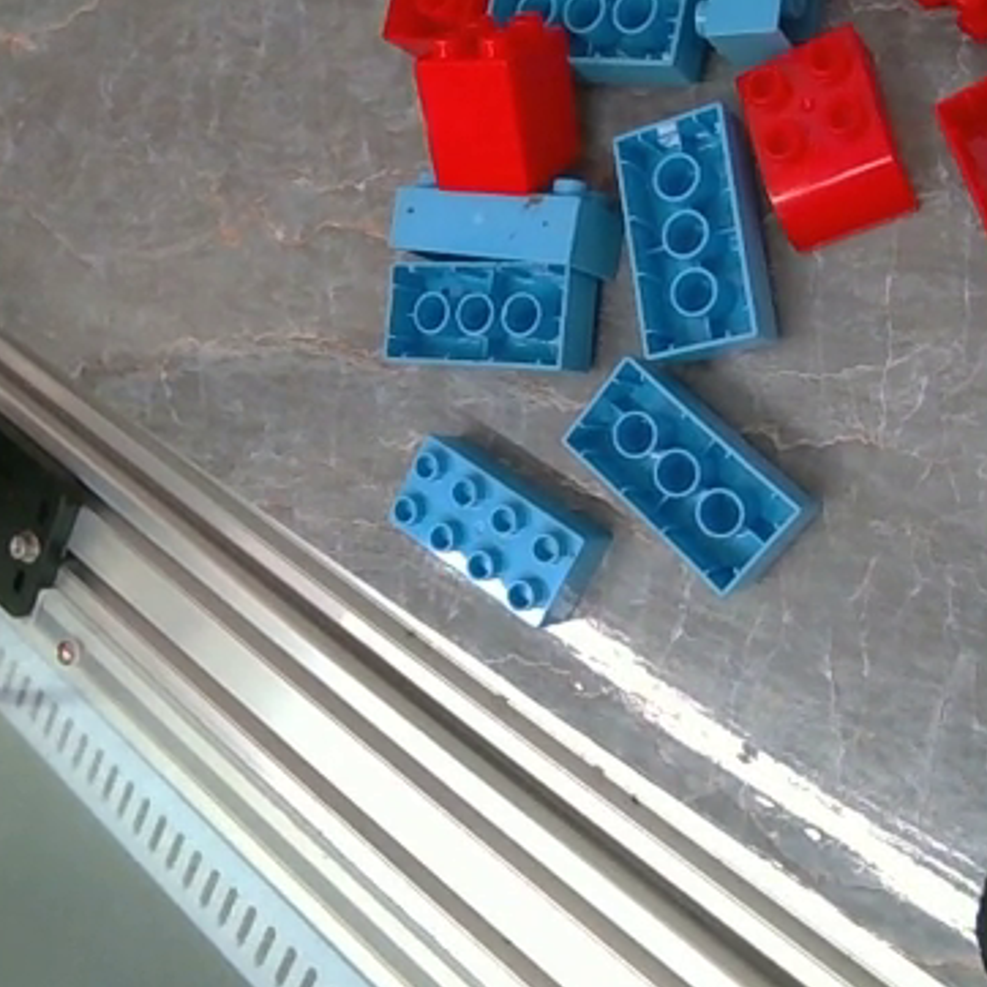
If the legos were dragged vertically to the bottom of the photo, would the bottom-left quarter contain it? no
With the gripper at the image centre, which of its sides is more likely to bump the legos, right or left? right
